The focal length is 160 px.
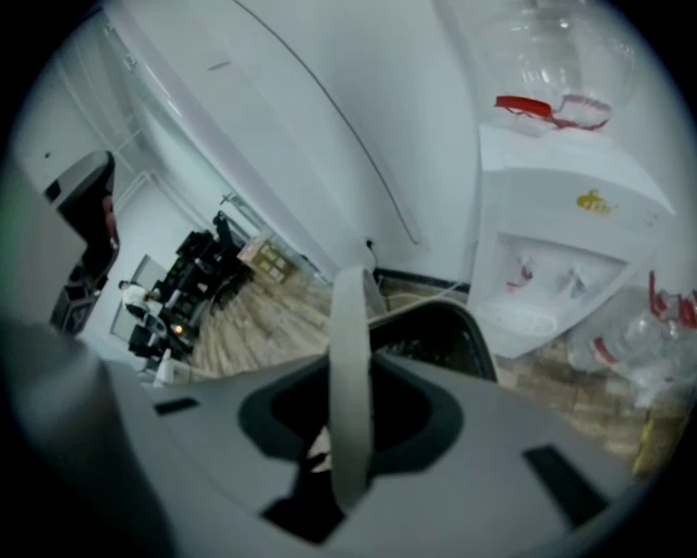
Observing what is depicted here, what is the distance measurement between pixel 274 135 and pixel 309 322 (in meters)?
1.183

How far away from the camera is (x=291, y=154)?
54.0 cm

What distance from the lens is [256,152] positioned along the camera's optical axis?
17.79 inches

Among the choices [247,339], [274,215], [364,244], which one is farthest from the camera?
[247,339]

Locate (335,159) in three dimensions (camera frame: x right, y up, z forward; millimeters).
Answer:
(-58, 439, 543)

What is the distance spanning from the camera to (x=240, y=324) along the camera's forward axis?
1766 mm

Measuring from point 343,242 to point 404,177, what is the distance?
0.446 m

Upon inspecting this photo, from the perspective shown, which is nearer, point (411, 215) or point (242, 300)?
point (411, 215)

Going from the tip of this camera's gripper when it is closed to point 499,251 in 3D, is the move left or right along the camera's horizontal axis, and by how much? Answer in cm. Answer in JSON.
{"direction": "right", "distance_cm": 25.0}

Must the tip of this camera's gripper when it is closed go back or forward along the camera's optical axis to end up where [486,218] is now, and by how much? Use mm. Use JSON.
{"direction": "forward", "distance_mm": 83}

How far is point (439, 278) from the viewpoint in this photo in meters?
0.831

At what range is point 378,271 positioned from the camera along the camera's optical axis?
1102 mm

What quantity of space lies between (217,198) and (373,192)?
232.7cm

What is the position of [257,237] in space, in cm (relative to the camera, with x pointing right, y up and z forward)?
(-115.1, 48.0, 183.2)

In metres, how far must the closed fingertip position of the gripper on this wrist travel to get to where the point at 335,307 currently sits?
0.032

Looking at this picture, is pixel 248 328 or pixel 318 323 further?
pixel 248 328

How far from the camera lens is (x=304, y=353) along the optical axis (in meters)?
1.103

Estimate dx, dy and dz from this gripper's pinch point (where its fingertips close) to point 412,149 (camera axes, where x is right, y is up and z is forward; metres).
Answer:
(0.182, 0.417, 0.283)

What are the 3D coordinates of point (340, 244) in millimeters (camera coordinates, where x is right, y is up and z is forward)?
(-56, 161, 831)

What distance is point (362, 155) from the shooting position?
19.00 inches

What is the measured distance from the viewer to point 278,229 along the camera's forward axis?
63.1 cm

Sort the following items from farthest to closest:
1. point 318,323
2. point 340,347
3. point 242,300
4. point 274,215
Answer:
point 242,300, point 318,323, point 274,215, point 340,347

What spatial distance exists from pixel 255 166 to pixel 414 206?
59.4 centimetres

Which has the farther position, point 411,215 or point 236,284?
point 236,284

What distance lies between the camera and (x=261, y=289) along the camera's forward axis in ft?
6.393

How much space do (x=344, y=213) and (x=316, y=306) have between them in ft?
2.667
